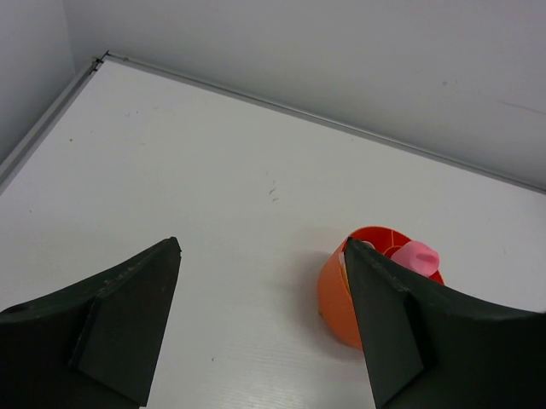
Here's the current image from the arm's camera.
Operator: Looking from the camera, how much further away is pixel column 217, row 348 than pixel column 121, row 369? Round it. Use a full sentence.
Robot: The distance from the camera to pixel column 217, row 348 exceeds that to pixel column 121, row 369 by 29 centimetres.
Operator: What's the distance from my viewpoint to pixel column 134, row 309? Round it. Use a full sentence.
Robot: The estimated depth of pixel column 134, row 309 from the camera is 10 centimetres.
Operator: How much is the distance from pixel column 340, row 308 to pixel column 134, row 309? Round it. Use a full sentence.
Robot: Taking depth into account, pixel column 340, row 308 and pixel column 134, row 309 are 32 centimetres apart.
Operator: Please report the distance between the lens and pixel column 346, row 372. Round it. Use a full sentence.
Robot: The camera is separated from pixel column 346, row 372 by 41 centimetres.
